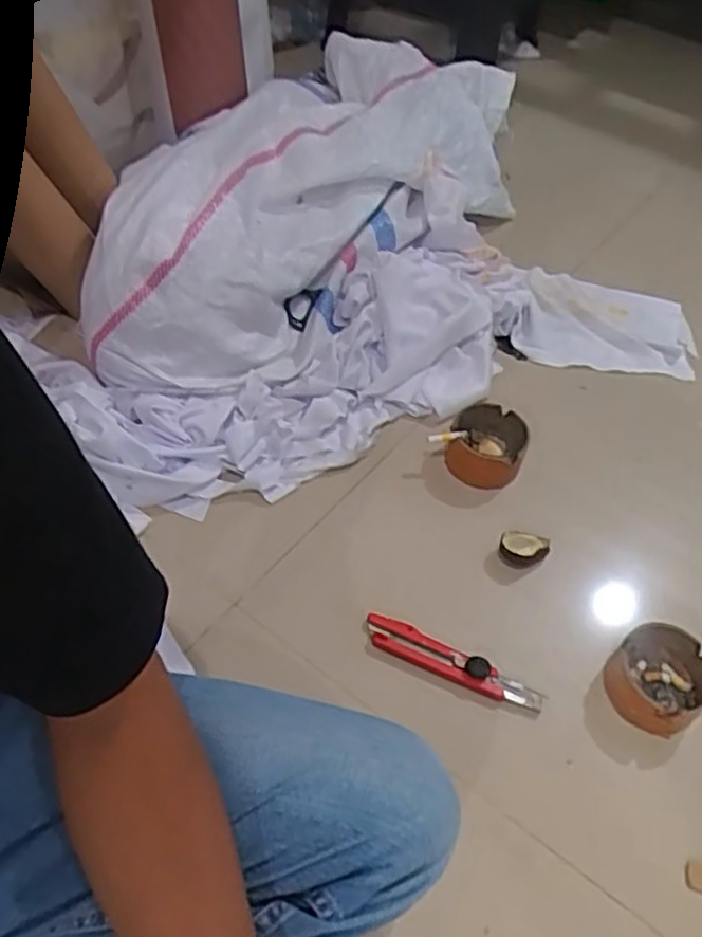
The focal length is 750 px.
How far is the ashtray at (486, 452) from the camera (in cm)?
80.7
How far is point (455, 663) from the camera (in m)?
0.645
